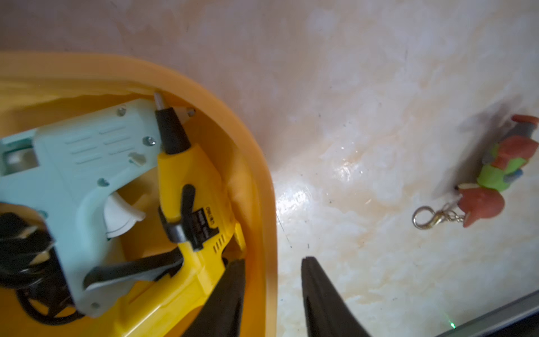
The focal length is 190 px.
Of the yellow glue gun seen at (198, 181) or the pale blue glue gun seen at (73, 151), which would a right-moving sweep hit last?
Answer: the yellow glue gun
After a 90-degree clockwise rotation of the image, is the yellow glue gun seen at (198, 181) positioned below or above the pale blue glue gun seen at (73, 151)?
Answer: below
